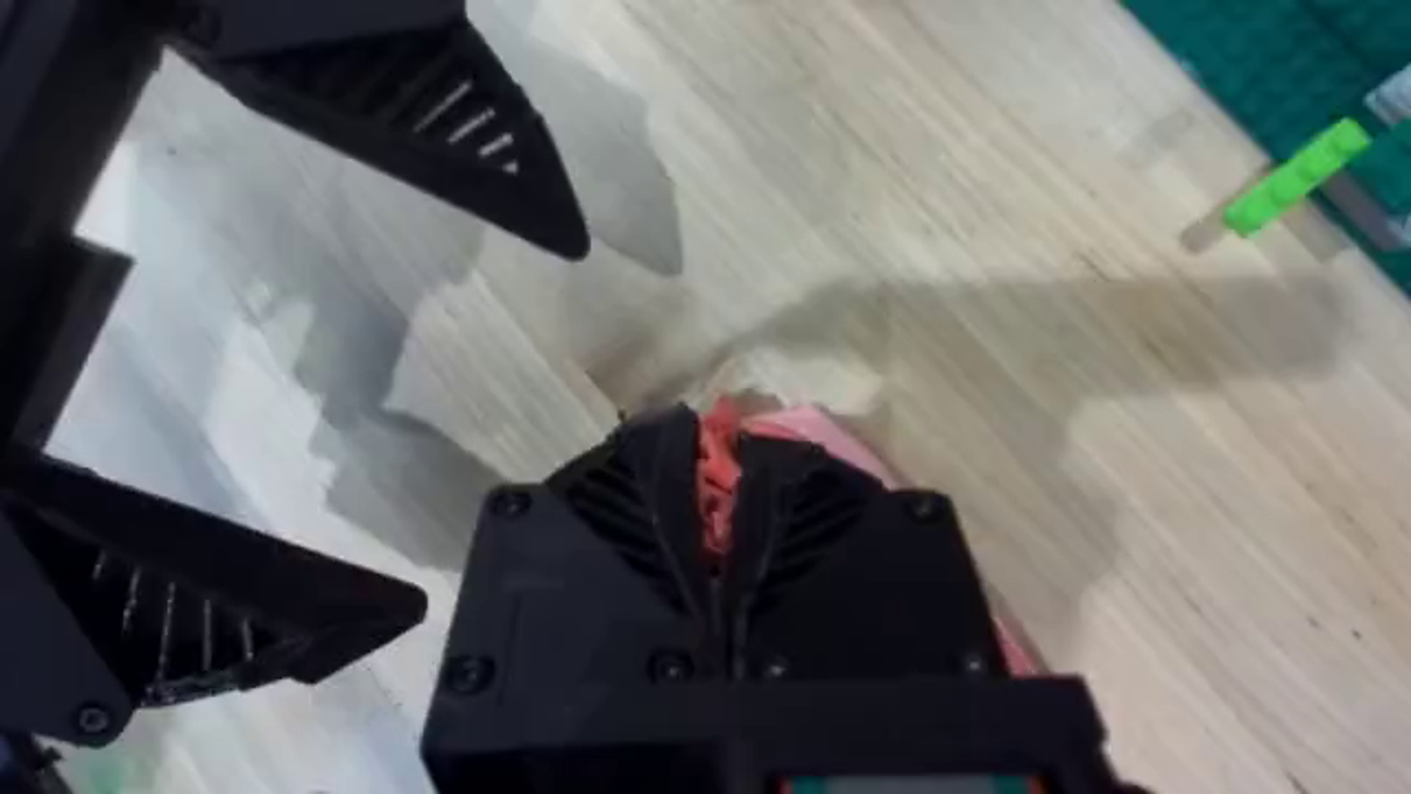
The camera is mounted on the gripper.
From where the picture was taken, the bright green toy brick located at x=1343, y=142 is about 7.1 inches away.
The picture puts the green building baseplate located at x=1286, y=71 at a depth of 9.0 inches.
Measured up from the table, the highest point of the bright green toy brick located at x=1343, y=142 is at 2.2 inches.
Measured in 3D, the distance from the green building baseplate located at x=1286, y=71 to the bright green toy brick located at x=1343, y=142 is 2.5 inches.
